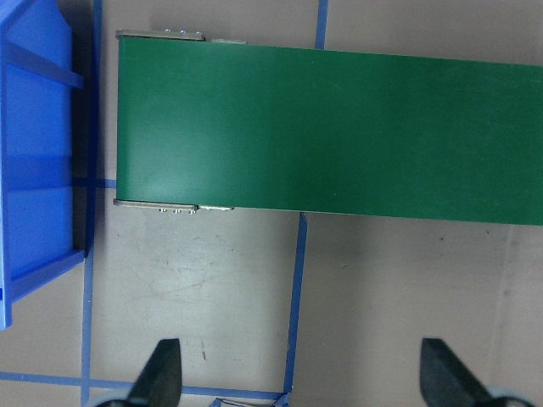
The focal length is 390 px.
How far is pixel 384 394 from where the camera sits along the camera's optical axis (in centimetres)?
47.2

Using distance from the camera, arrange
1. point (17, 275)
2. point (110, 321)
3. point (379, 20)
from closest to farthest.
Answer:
1. point (17, 275)
2. point (379, 20)
3. point (110, 321)

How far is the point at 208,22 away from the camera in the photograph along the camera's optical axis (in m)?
0.420

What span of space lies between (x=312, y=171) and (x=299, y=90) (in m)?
0.076

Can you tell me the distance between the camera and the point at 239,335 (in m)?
0.461

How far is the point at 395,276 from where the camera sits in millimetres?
455

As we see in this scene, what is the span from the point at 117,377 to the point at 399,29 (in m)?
0.509

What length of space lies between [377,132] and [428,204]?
0.279 feet

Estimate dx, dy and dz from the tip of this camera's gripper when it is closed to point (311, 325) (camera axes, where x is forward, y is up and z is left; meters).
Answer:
(0.300, -0.083, -0.032)

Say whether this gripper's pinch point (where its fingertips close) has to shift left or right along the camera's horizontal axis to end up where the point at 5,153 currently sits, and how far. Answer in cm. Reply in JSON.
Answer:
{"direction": "left", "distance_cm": 22.1}

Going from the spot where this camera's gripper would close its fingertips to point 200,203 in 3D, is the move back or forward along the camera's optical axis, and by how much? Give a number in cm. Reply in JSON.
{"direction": "forward", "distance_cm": 21.2}

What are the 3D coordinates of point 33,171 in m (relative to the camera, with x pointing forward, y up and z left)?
(0.356, 0.030, 0.218)

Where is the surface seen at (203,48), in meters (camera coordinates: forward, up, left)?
(0.357, 0.142, 0.064)

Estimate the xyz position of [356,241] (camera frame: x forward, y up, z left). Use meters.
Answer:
(0.449, -0.041, -0.095)

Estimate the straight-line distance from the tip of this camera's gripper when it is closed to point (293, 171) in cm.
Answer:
23.0

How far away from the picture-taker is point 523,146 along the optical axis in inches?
14.79

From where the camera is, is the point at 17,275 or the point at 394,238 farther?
the point at 394,238

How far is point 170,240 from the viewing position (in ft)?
1.466

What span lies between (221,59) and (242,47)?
0.072 ft

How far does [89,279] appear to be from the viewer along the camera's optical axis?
1.478 feet

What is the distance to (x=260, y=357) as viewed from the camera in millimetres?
464

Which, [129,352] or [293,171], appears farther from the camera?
[129,352]

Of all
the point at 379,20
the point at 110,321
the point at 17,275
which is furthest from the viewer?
the point at 110,321

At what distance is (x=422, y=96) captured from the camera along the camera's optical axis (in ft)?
1.210

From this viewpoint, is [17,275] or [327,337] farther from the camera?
[327,337]

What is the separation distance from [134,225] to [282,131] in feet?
0.669

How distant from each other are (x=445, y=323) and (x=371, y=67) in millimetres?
305
